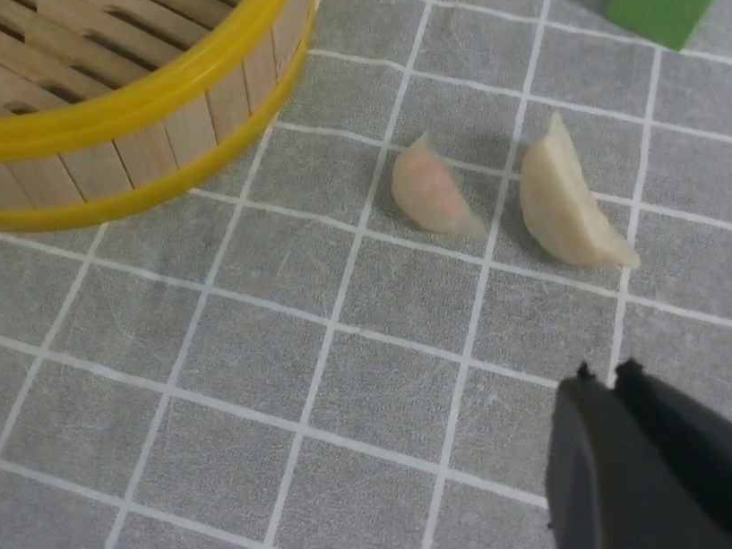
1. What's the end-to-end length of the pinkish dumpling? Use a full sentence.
The overall length of the pinkish dumpling works out to 1.5 inches.
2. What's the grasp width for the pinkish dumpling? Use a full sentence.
The real width of the pinkish dumpling is roughly 0.8 inches.
